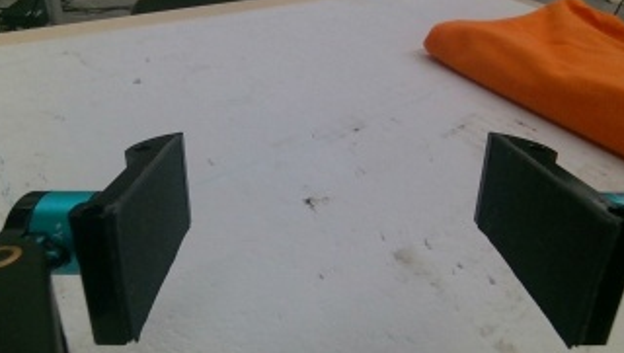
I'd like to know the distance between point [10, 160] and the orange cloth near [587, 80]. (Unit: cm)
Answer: 35.1 cm.
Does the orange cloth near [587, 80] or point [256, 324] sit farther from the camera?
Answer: The orange cloth near [587, 80].
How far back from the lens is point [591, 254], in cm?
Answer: 7.2 cm.
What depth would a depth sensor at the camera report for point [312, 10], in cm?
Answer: 43.3 cm.
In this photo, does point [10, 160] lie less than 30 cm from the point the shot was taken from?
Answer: Yes.
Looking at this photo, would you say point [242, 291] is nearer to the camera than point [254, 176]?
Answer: Yes.
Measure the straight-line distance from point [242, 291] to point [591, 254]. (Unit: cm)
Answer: 12.5 cm.
